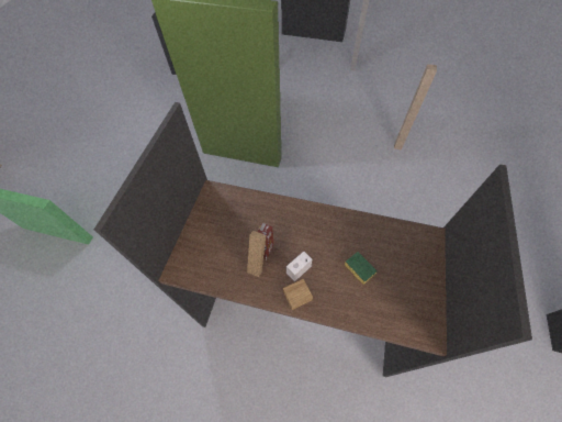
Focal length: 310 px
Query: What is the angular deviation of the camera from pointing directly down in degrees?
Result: about 31°
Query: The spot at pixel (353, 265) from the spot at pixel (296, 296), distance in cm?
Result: about 25.0 cm
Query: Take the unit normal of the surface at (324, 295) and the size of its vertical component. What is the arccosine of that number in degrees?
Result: about 0°
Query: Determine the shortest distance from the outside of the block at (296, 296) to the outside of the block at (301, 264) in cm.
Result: about 1.6 cm
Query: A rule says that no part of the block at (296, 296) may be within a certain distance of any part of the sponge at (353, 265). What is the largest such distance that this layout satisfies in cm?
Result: about 17.9 cm
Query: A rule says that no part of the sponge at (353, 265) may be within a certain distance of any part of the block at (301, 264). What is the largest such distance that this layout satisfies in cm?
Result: about 13.2 cm
